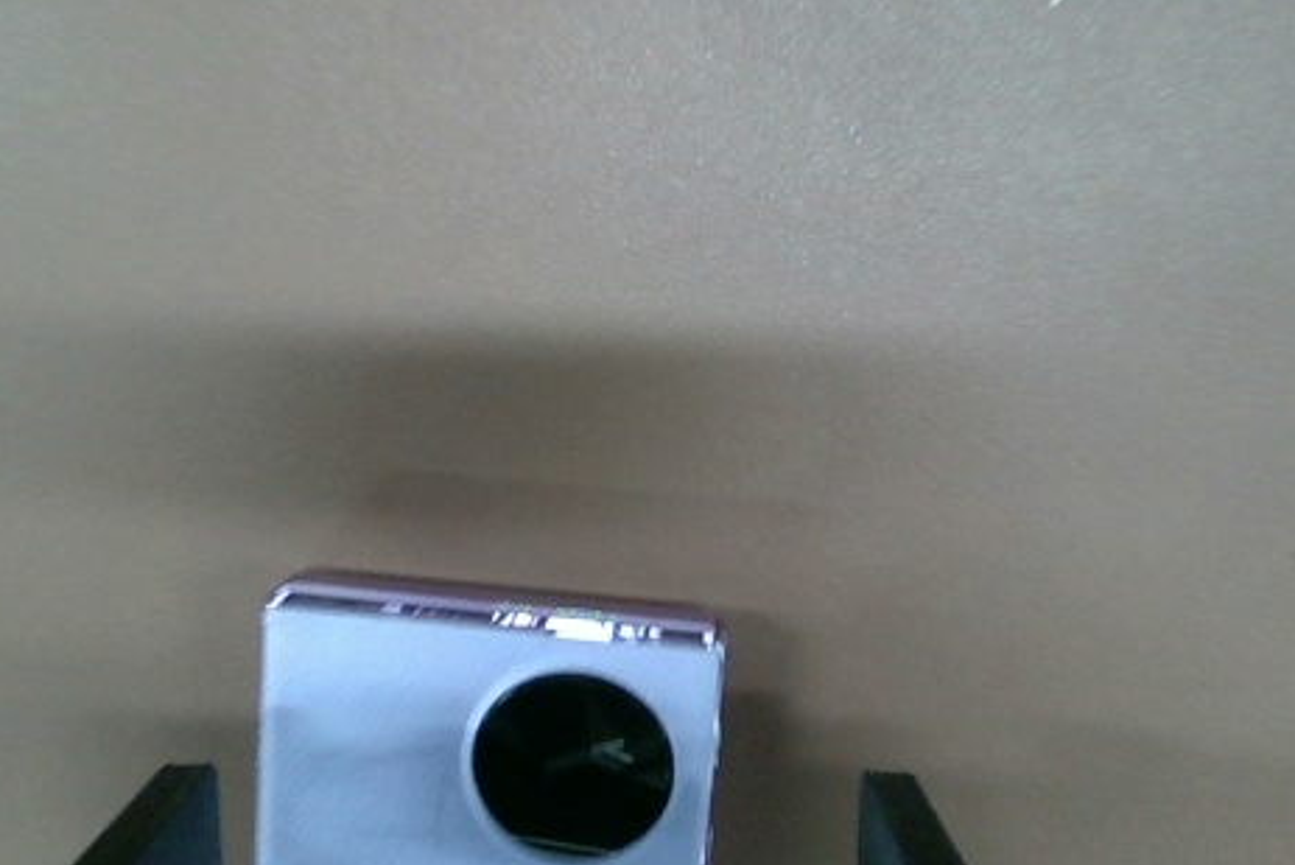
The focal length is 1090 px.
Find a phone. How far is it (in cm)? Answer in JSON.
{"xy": [485, 757], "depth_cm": 17.1}
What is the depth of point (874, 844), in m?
0.140
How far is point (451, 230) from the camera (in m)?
0.175
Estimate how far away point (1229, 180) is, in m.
0.167
